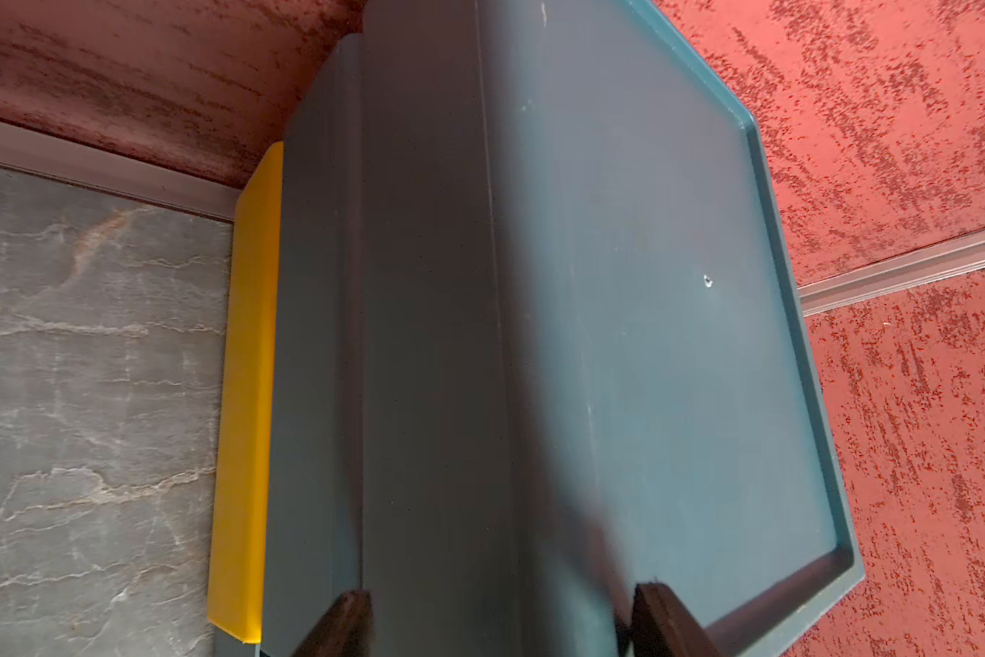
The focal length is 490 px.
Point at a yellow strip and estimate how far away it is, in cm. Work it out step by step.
Position in the image: (246, 400)
Edge pixels: (233, 635), (256, 169)
Apparent span = √((256 − 233)² + (635 − 169)²) = 467 px
Actual span ≈ 19.5 cm
Depth = focal length × actual span / apparent span = 490 × 19.5 / 467 = 20.5 cm
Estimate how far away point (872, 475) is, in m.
0.606
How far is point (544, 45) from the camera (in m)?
0.121
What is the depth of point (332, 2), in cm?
20.0
